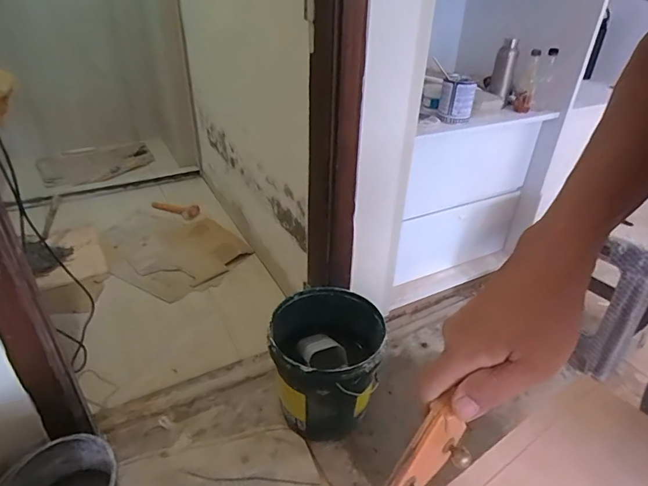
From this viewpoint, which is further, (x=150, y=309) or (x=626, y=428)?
(x=150, y=309)

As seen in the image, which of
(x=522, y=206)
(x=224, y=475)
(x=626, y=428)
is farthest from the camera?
(x=522, y=206)

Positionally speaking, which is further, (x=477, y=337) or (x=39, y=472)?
(x=39, y=472)

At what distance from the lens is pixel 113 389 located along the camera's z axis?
1.34 metres

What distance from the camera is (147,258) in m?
1.86

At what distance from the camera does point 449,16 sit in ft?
5.38

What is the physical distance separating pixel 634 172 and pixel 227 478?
110.0 cm

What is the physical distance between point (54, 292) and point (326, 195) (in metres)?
1.25

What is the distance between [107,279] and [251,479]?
1136 millimetres

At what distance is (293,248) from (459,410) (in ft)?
4.03

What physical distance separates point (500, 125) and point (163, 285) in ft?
4.60

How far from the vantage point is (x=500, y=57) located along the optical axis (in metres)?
1.41

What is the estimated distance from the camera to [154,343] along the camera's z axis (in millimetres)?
1424

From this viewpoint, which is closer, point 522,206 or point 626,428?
point 626,428

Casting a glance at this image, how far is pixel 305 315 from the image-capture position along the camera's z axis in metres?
1.19

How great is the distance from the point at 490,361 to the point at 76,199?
7.732 ft

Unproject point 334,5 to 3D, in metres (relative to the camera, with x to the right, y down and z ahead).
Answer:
(0.021, -0.486, 0.868)

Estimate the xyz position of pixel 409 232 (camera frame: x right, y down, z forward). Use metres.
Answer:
(0.304, -0.038, 1.504)

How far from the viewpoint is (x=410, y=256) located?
5.154 feet

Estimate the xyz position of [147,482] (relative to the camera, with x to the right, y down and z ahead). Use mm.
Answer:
(-439, 597, 1056)

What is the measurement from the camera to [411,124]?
114.9 cm

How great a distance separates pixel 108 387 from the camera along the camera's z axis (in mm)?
1331

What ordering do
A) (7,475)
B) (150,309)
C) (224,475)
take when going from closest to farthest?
(7,475) → (224,475) → (150,309)
